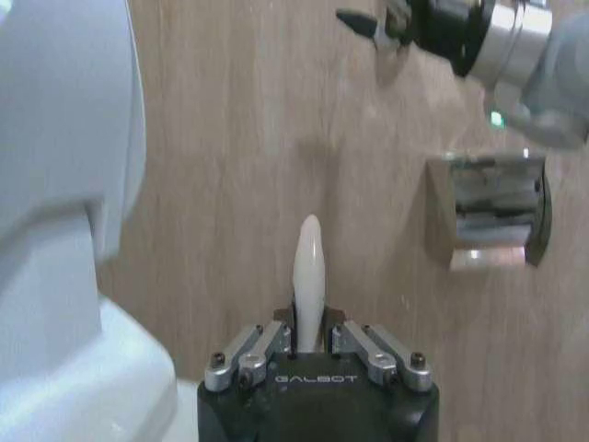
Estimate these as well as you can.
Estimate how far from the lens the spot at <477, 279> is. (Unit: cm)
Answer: 51.5
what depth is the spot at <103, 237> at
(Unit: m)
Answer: 0.226
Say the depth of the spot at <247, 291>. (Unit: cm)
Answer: 54.1
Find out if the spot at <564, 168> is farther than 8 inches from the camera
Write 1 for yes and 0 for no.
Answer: 1
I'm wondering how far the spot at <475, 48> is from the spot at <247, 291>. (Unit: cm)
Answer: 42.7
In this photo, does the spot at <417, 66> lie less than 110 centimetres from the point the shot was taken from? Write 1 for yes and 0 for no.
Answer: 1
